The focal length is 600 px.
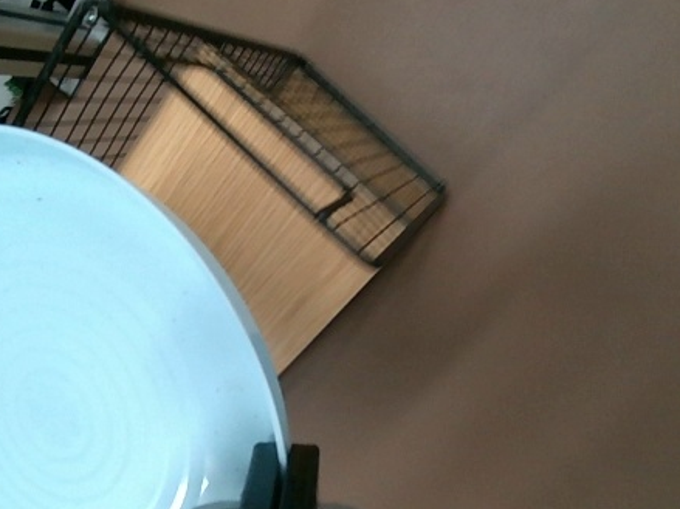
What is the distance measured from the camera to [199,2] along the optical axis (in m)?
0.48

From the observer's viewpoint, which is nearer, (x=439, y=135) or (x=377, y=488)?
(x=439, y=135)

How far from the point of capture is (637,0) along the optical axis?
40.0 cm

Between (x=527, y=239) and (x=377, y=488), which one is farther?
(x=377, y=488)

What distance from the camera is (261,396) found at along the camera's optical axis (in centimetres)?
16.2

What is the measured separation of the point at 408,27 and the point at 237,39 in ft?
0.49

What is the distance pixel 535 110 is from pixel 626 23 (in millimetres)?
79

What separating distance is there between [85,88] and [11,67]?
10.2 cm

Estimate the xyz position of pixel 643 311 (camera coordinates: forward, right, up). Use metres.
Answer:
(0.444, 0.224, -0.042)

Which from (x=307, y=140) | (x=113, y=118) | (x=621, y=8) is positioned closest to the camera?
(x=307, y=140)

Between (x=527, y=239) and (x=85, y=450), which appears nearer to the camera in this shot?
(x=85, y=450)

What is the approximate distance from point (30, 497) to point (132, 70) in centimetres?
39.5

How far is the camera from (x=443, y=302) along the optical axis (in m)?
0.49

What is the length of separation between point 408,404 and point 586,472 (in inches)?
6.01

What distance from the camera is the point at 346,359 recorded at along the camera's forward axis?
523mm

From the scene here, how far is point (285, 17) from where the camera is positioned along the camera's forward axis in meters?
0.47

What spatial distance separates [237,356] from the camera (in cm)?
16.4

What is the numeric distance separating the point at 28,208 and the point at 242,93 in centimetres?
13.2

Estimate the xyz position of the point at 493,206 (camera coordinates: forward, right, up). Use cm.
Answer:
(45.7, 11.6, 3.6)

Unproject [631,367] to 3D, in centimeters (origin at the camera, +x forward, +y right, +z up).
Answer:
(45.6, 22.1, -8.6)

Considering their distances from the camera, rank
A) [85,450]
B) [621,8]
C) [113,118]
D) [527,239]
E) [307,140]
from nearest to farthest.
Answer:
1. [85,450]
2. [307,140]
3. [621,8]
4. [527,239]
5. [113,118]

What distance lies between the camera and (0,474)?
0.661 feet

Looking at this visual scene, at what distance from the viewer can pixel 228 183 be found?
33.4cm
